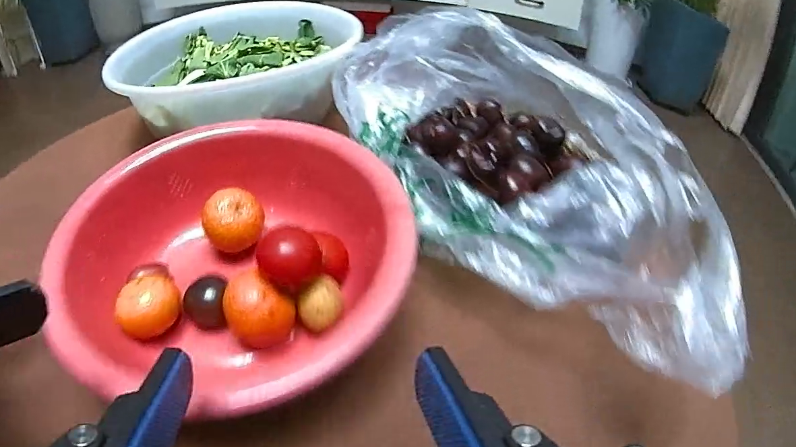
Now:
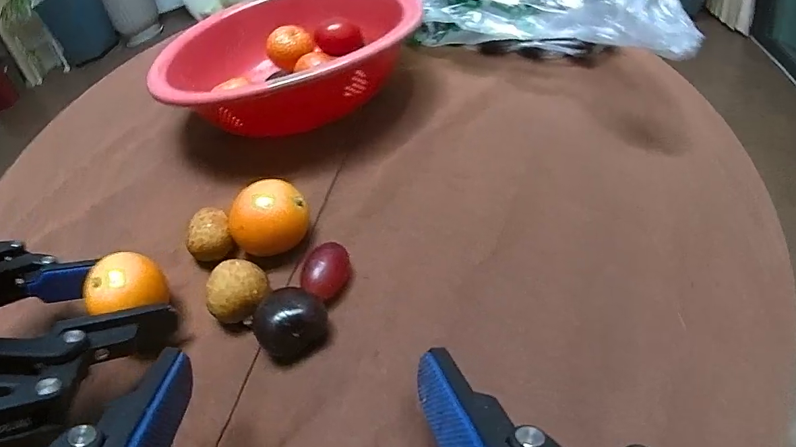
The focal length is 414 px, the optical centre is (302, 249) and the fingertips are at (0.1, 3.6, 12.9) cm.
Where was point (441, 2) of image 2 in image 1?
[442, 209]
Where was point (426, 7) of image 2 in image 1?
[420, 212]
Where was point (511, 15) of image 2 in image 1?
[529, 258]
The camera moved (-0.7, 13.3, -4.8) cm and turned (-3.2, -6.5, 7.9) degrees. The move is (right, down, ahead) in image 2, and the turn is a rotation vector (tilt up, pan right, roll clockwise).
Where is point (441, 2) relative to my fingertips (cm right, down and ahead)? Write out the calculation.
Match in image 1: (442, 209)
Lens distortion: too large to triangulate
Depth by eye ≈ 24.7 cm
Right of the camera ≈ 10.0 cm
Down from the camera ≈ -17.8 cm
From the fingertips = (right, down, depth) - fingertips = (10.0, -17.8, 24.7) - (0.1, 3.6, 12.9) = (9.9, -21.4, 11.8) cm
Between the fingers? no
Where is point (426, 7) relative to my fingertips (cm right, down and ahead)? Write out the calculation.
Match in image 1: (420, 212)
Lens distortion: too large to triangulate
Depth by eye ≈ 26.0 cm
Right of the camera ≈ 9.2 cm
Down from the camera ≈ -18.0 cm
From the fingertips = (right, down, depth) - fingertips = (9.2, -18.0, 26.0) - (0.1, 3.6, 12.9) = (9.1, -21.6, 13.1) cm
Between the fingers? no
